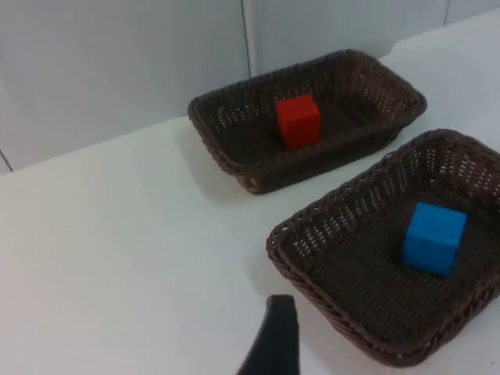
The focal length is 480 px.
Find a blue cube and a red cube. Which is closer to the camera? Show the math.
Blue cube: pixel (434, 230), depth ≈ 48.8 cm
Red cube: pixel (299, 121), depth ≈ 63.8 cm
Comparison: 48.8 < 63.8
Answer: blue cube
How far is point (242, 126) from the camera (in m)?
0.721
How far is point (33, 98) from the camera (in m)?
0.667
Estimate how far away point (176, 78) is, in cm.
74.0
